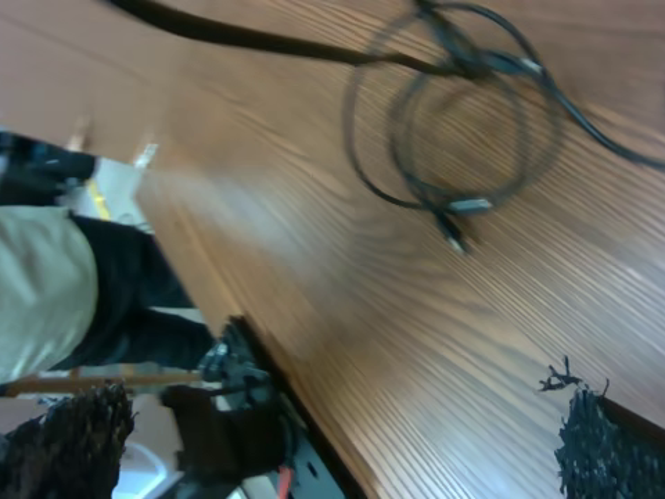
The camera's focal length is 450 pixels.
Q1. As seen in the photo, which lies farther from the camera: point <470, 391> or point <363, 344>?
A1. point <363, 344>

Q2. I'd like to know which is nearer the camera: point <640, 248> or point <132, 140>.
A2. point <640, 248>

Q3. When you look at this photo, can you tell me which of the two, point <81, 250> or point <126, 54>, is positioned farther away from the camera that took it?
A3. point <81, 250>

